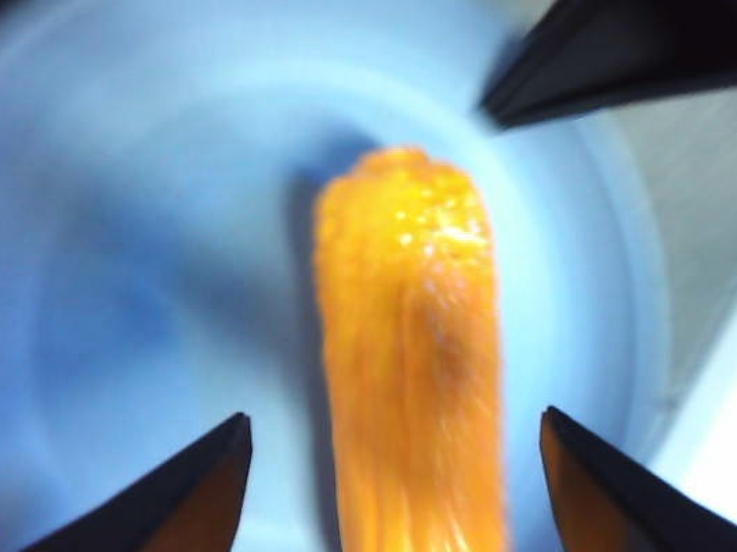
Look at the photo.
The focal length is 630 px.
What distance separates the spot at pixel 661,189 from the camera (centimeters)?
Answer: 30.7 centimeters
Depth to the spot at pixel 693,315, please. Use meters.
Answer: 0.303 meters
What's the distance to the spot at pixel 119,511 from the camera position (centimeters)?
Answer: 8.7 centimeters
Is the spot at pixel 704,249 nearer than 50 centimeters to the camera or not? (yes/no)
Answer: Yes
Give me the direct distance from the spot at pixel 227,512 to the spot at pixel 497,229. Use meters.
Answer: 0.180 meters
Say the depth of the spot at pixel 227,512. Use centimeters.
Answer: 10.9 centimeters
